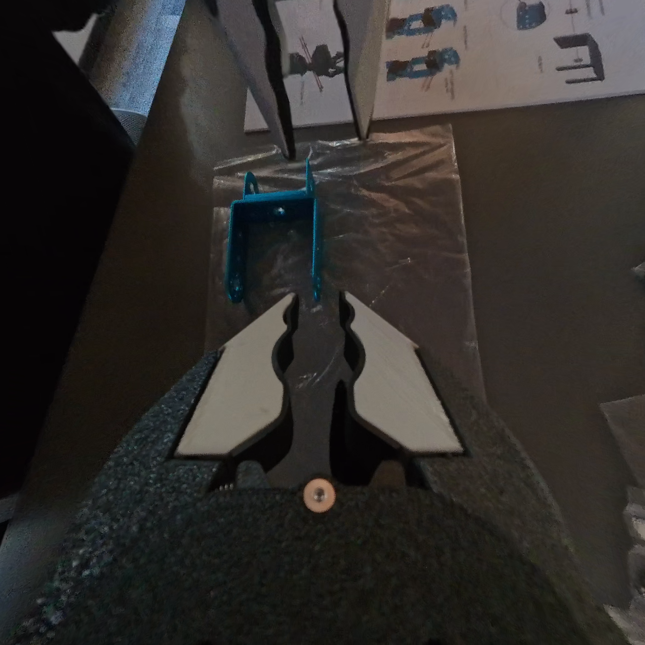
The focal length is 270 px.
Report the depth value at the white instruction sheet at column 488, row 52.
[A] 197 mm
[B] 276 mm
A
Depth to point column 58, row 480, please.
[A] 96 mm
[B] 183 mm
B
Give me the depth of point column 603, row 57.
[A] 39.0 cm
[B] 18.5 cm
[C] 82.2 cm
B
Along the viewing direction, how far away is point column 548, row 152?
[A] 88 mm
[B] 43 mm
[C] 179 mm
C
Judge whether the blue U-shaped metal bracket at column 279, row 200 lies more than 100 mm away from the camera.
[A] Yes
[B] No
A
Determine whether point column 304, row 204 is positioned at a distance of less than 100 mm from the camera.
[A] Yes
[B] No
B
